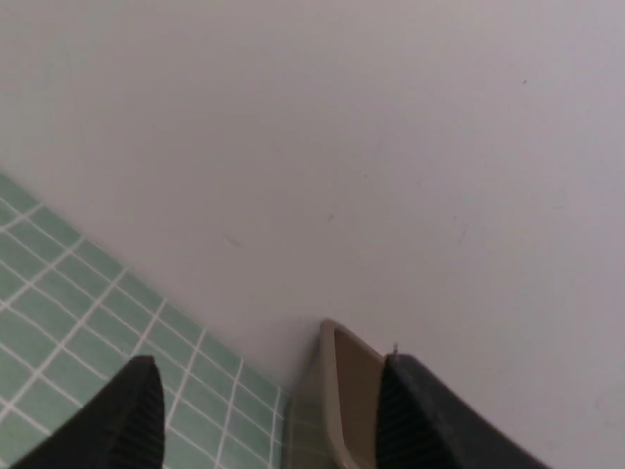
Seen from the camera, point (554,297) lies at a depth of 0.591 meters.
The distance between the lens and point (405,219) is 0.563 meters.
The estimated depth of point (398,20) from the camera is 0.503 meters.
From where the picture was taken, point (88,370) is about 0.429 meters away.
